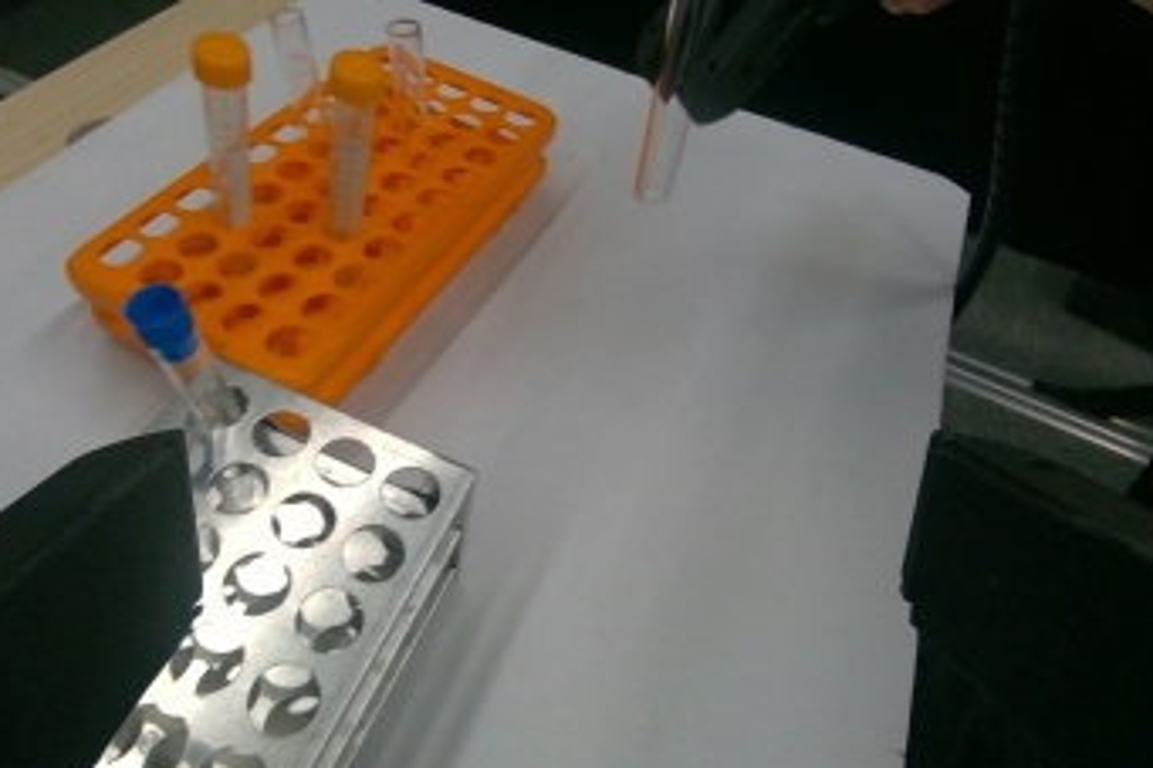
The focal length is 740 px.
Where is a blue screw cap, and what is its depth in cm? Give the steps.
Position in the image: (157, 312)
Endpoints: (143, 288), (185, 358)
Apparent span = √((185 − 143)² + (358 − 288)²) = 82 px
Actual span ≈ 2.2 cm
Distance from the camera = focal length × actual span ÷ apparent span = 740 × 2.2 ÷ 82 = 19.9 cm
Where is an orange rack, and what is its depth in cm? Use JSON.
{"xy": [306, 299], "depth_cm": 30.7}
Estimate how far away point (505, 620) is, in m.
0.28
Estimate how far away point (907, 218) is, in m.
0.46
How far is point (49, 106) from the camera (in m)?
0.48
